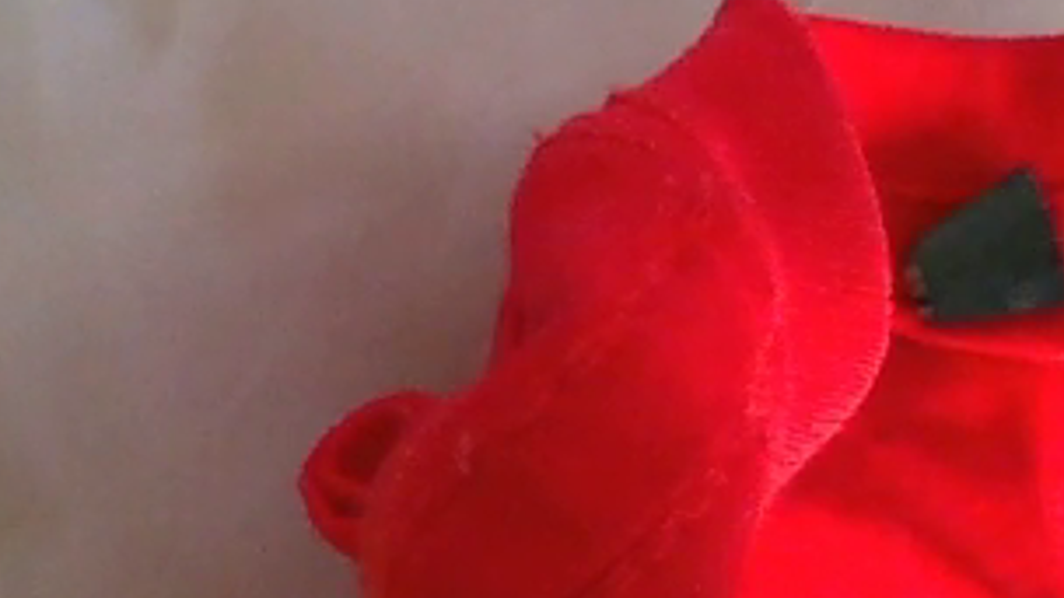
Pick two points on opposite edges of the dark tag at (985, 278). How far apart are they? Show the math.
True size ≈ 1.1 cm
Edge pixels: (965, 206), (997, 320)
Size in pixels = √((997 - 965)² + (320 - 206)²) = 118 px
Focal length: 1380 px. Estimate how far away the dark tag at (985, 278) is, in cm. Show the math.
Distance from the camera = focal length · true size / size in pixels = 1380 · 1.1 / 118 = 12.9 cm
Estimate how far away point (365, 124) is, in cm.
14.2
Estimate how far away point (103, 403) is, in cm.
12.4
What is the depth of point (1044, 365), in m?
0.13
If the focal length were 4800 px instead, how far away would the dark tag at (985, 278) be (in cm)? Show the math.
Distance from the camera = focal length · true size / size in pixels = 4800 · 1.1 / 118 = 44.7 cm
